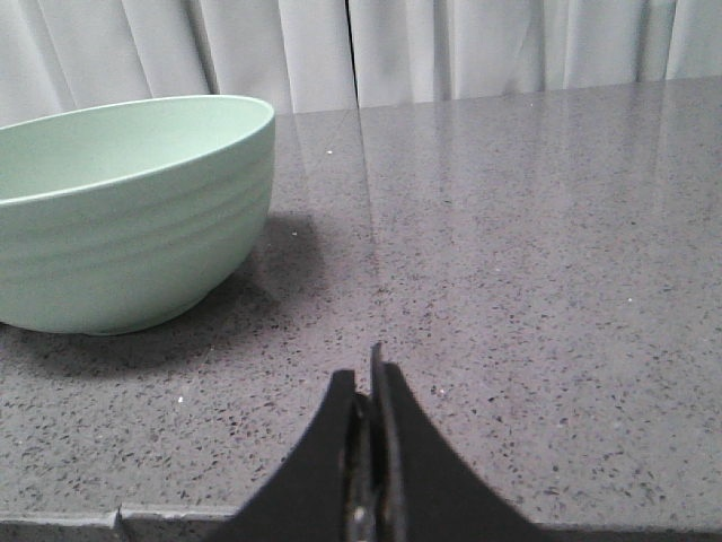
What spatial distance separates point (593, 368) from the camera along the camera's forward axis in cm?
23.8

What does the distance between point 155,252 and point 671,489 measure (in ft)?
0.71

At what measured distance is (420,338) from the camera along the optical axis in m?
0.27

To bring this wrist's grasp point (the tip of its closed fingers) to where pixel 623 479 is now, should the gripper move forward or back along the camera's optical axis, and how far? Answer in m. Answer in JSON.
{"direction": "forward", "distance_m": 0.071}

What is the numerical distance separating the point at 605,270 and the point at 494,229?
0.263ft

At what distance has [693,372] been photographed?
230 millimetres

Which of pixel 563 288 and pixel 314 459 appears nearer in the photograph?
pixel 314 459

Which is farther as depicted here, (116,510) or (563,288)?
(563,288)

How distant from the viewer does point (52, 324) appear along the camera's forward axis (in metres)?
0.26

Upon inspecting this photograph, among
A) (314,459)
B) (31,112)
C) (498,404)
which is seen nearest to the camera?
(314,459)

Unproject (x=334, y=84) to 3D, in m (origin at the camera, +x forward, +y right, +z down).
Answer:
(0.745, -0.031, -0.232)

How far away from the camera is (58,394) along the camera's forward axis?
26.3 centimetres

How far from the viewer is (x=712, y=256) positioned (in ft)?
1.01

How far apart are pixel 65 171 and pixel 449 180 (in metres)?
0.29

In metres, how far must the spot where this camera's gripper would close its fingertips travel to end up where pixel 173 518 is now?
0.12

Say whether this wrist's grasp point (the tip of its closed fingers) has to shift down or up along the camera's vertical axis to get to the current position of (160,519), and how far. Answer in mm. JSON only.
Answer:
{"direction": "down", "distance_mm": 60}

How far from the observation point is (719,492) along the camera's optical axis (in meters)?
0.18

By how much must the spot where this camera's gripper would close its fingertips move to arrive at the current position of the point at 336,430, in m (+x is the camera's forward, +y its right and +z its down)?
(-0.030, -0.006, -0.005)

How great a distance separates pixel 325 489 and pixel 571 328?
0.22 m

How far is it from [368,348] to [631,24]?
0.61 metres

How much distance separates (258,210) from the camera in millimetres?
293

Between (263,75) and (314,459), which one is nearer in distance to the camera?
(314,459)

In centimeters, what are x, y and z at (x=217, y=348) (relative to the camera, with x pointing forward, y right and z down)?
(28.2, -7.1, 4.6)

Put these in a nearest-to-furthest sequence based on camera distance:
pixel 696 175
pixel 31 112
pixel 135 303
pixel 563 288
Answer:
pixel 135 303
pixel 563 288
pixel 696 175
pixel 31 112

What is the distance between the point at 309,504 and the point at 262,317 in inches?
9.41

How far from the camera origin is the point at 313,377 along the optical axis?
9.97 inches

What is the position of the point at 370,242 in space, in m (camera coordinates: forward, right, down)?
(0.375, 0.009, -0.011)
